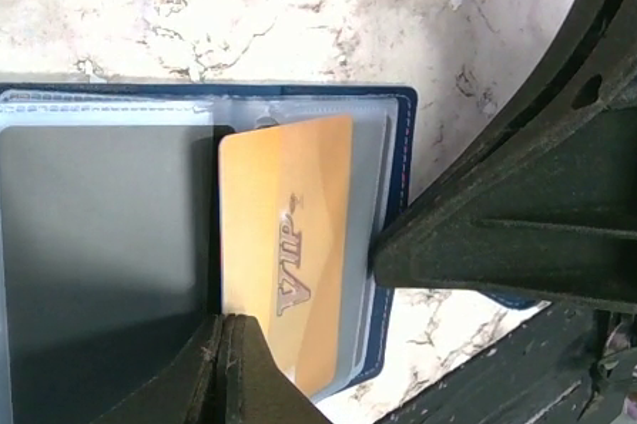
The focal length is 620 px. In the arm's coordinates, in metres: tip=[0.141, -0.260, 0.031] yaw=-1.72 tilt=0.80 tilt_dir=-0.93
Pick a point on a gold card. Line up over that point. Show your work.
Gold card: pixel (287, 161)
Going straight down, the gripper lands at: (177, 296)
Offset right in the image ≈ 0.025 m
Offset up in the image ≈ 0.036 m
Image right, in the arm's axes = (cos(yaw), sin(yaw)) = (cos(-1.72), sin(-1.72)) = (-0.149, -0.989)
Image up, in the arm's axes = (-sin(yaw), cos(yaw)) = (0.989, -0.149)
Move = offset right × image right + offset up × image up = 0.025 × (-0.149, -0.989) + 0.036 × (0.989, -0.149) = (0.032, -0.030) m
Goal = tip + move = (0.141, -0.260) + (0.032, -0.030) = (0.173, -0.290) m
Distance to move = √(0.032² + (-0.030)²) = 0.044 m
Already lined up (within 0.02 m)? 0.044 ≥ 0.02, so no
